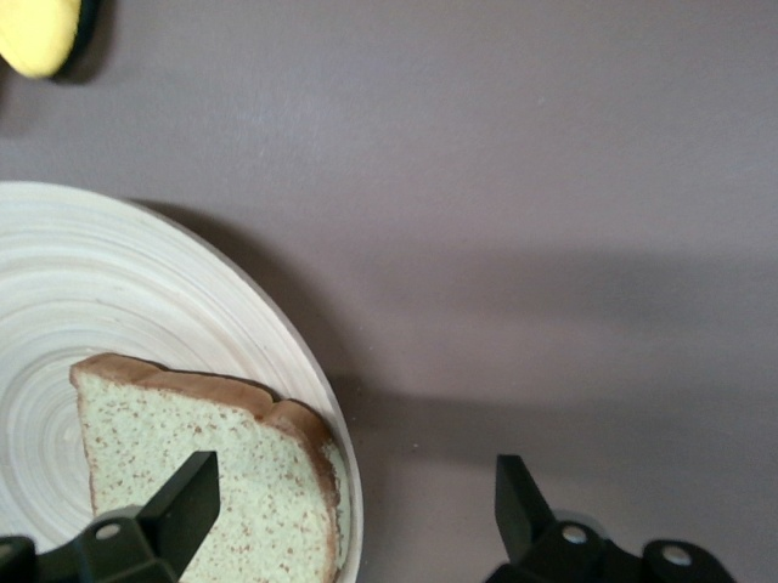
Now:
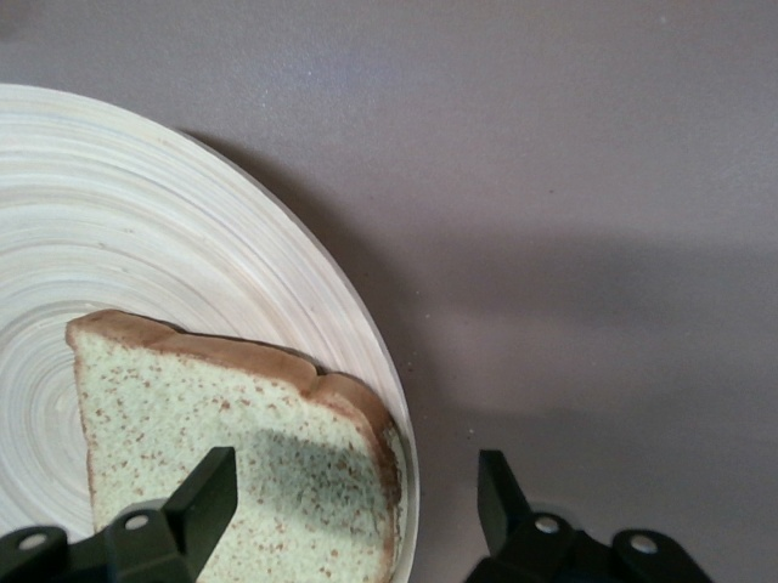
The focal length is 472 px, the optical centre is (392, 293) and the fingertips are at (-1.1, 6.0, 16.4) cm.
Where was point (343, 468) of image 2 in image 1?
[291, 478]
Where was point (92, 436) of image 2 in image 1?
[93, 460]
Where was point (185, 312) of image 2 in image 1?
[167, 353]
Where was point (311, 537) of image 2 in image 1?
[271, 538]
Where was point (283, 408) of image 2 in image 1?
[242, 430]
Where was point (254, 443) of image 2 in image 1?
[222, 461]
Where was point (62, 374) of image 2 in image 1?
[68, 409]
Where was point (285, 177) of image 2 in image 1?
[245, 237]
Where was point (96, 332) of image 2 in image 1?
[94, 373]
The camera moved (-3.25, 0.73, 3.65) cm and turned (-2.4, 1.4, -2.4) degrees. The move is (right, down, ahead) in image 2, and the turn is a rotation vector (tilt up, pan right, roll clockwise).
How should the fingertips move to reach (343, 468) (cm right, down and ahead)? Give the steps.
In image 1: (291, 478)
Lens distortion: small
Without the rotation = (291, 478) rotated by (2.4, -1.4, 2.4) degrees = (273, 452)
Disparity in x = 273 - 343 = -70 px
Pixels from centre = 273 - 392 = -119 px
Depth = (focal length * move right - pixels from centre * move ahead) / disparity = (472 * (-3.25) - (-119) * 3.65) / (-70) = (-1534 - (-434.35)) / (-70) = -1099.65 / (-70) = 15.7 cm
Right of the camera = (x - centre x) * depth / focal length = (343 - 392) * 15.7 / 472 = -1.6 cm
Down from the camera = (y - centre y) * depth / focal length = (468 - 293) * 15.7 / 472 = 5.8 cm
From the fingertips = (right, down, depth) - fingertips = (-1.6, 5.8, 15.7) - (-1.1, 6.0, 16.4) = (-0.5, -0.2, -0.7) cm
Between the fingers? yes
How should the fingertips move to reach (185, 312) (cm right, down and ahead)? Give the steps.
In image 1: (167, 353)
Lens distortion: small
Without the rotation = (167, 353) rotated by (2.4, -1.4, 2.4) degrees = (152, 324)
Disparity in x = 152 - 185 = -33 px
Pixels from centre = 152 - 392 = -240 px
Depth = (focal length * move right - pixels from centre * move ahead) / disparity = (472 * (-3.25) - (-240) * 3.65) / (-33) = (-1534 - (-876)) / (-33) = -658 / (-33) = 19.9 cm
Right of the camera = (x - centre x) * depth / focal length = (185 - 392) * 19.9 / 472 = -8.7 cm
Down from the camera = (y - centre y) * depth / focal length = (312 - 293) * 19.9 / 472 = 0.8 cm
From the fingertips = (right, down, depth) - fingertips = (-8.7, 0.8, 19.9) - (-1.1, 6.0, 16.4) = (-7.6, -5.2, 3.5) cm
Between the fingers? no
